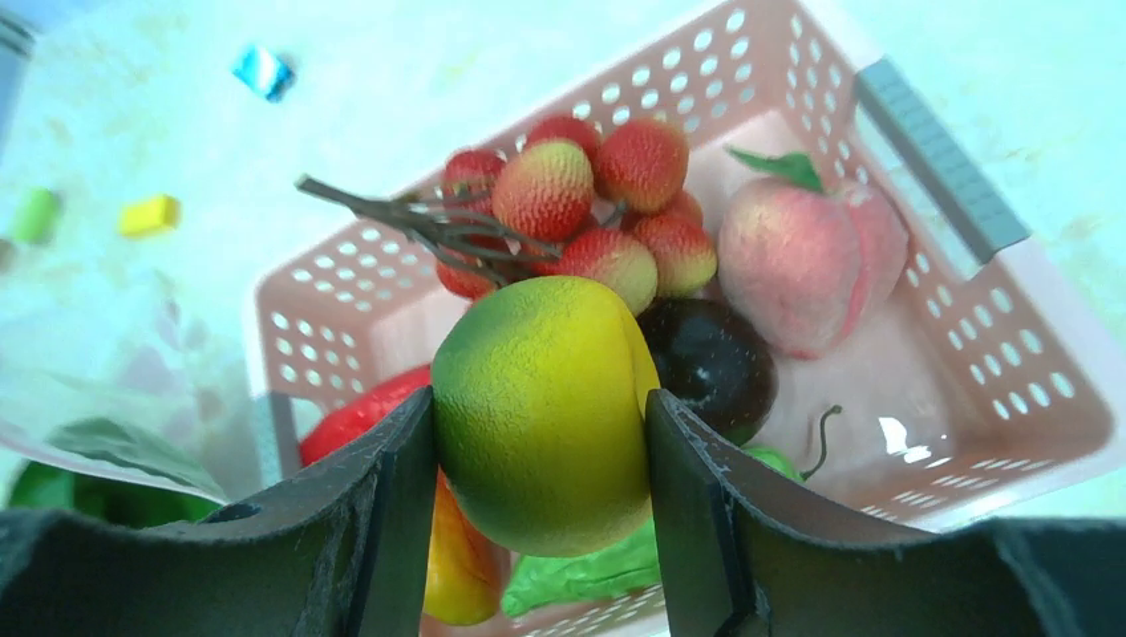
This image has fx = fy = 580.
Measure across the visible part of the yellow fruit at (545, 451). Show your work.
Physical span ~ 6.6 cm
Edge pixels: (545, 276), (545, 555)
Span in the image = 555 - 276 = 279 px
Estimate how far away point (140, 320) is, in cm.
44.3
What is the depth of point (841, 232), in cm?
20.4
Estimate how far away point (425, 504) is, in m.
0.12
